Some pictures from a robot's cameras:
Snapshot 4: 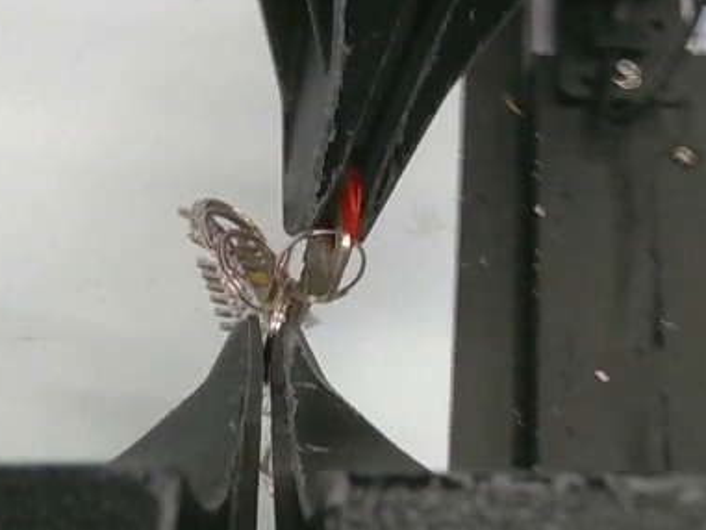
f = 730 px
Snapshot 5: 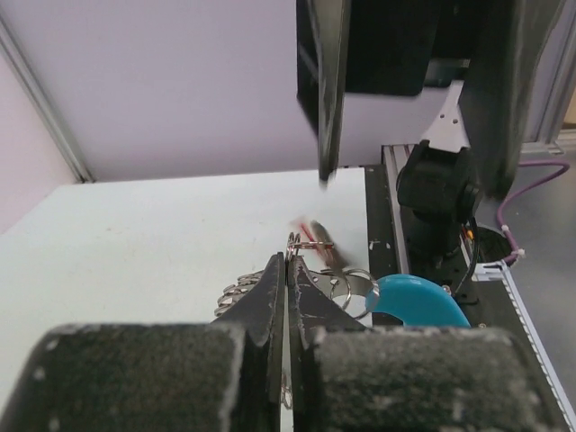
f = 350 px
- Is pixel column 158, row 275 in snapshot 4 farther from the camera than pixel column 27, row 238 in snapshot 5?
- No
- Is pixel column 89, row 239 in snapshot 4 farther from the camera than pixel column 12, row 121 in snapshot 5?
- No
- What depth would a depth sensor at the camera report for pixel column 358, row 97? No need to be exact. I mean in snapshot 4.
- 13 cm
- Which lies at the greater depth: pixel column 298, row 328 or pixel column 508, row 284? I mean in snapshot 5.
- Pixel column 508, row 284
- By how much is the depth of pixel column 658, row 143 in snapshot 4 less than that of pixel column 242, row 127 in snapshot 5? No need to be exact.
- 35 cm
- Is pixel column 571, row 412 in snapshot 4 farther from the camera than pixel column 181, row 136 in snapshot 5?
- No
